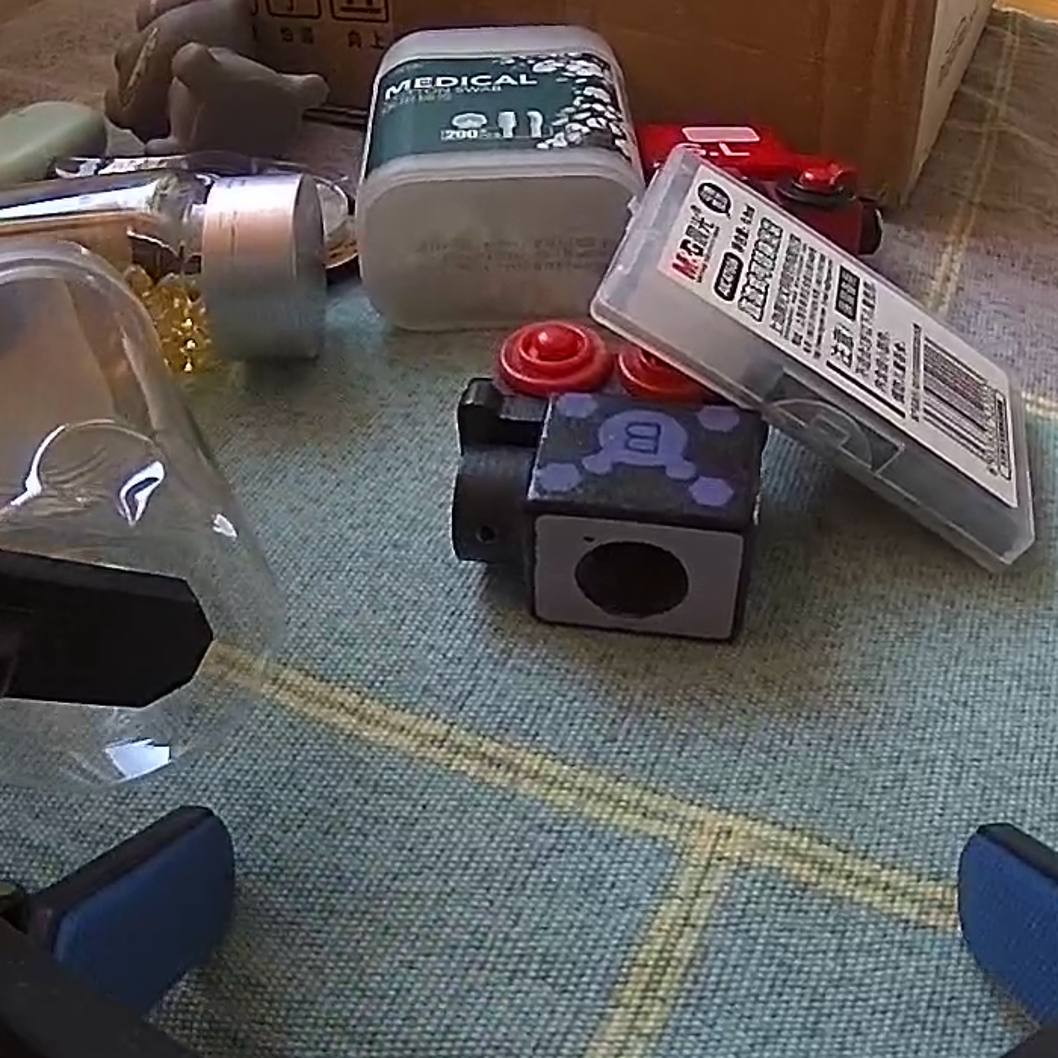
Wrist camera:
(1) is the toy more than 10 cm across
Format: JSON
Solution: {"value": false}
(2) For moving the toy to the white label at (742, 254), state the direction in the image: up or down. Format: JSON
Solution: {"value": "up"}
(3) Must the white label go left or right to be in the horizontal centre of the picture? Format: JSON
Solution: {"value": "left"}
